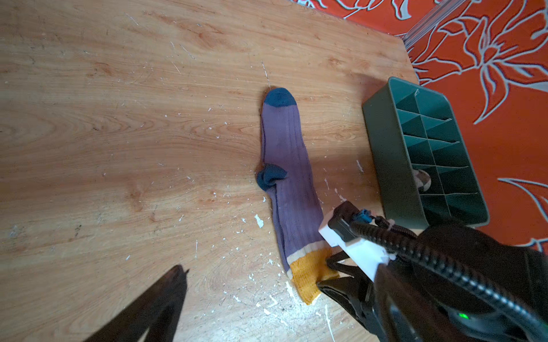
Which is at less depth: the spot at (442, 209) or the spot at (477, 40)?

The spot at (442, 209)

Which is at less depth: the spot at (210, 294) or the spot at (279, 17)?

The spot at (210, 294)

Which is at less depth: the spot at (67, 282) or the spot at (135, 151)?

The spot at (67, 282)

